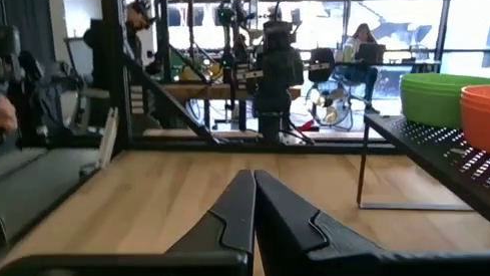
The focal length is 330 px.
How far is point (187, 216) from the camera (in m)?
0.51
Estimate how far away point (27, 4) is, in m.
3.04
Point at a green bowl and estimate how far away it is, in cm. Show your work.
Pixel: (429, 108)
Opposite edges: (429, 125), (432, 93)
Size in pixels = √((432 − 429)² + (125 − 93)²) = 32 px
Physical size ≈ 4.3 cm
Depth = focal length × physical size ÷ size in pixels = 330 × 4.3 ÷ 32 = 44.3 cm
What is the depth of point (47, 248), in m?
0.43
